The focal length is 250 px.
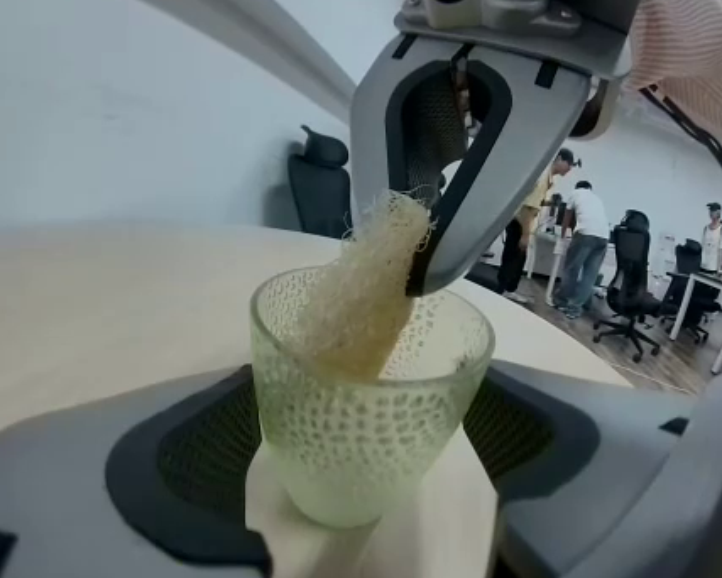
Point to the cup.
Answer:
(369,392)

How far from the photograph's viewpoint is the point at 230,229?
0.581 meters

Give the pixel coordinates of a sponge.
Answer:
(352, 301)

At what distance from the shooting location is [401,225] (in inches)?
2.92

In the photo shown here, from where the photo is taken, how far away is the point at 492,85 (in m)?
0.066

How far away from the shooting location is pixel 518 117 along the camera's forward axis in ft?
0.211

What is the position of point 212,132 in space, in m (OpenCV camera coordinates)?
(-0.467, -0.462, 0.625)

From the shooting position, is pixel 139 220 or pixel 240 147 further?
pixel 240 147

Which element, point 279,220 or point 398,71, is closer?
point 398,71

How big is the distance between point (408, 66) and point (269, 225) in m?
1.056

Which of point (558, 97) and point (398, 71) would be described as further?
point (398, 71)

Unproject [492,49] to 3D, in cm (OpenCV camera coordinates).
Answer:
(5.2, -8.9, 6.4)

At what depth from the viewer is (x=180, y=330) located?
0.195 m

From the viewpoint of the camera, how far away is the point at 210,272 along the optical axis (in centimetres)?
31.7

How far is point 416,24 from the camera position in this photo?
0.245ft

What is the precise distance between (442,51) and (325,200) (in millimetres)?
1042

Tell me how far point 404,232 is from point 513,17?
9.5 cm

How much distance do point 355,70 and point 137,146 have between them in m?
1.068

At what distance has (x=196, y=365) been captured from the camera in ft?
0.543
